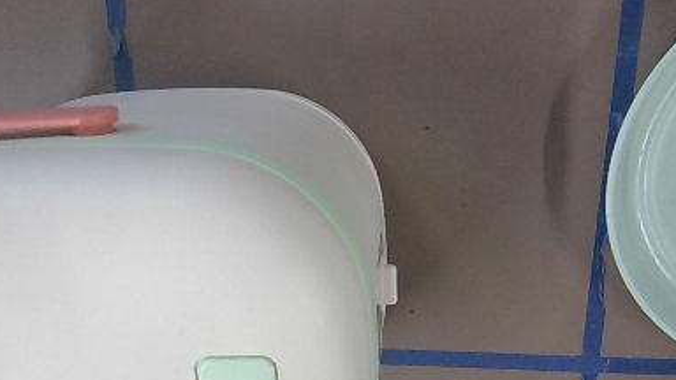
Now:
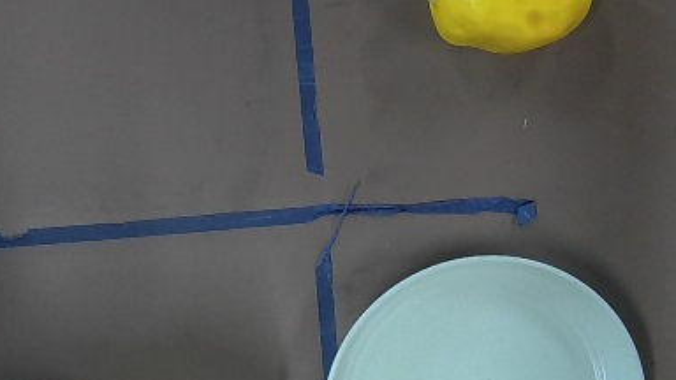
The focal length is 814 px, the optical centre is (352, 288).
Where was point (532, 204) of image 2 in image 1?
out of view
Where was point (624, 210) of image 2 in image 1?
out of view
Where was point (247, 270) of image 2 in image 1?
out of view
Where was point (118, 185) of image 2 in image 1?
out of view
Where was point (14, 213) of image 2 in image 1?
out of view
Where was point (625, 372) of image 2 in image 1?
out of view
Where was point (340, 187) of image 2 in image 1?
out of view
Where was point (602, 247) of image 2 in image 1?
out of view
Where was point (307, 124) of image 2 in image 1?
out of view
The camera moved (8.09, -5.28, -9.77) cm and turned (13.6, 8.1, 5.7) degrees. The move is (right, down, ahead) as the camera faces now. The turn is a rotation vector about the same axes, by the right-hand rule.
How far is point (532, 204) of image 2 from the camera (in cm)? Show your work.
Same point in image 1: out of view, so can't triangulate
Depth by eye ≈ 50.2 cm
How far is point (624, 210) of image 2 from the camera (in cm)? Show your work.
Same point in image 1: out of view, so can't triangulate
Depth by eye ≈ 50.7 cm
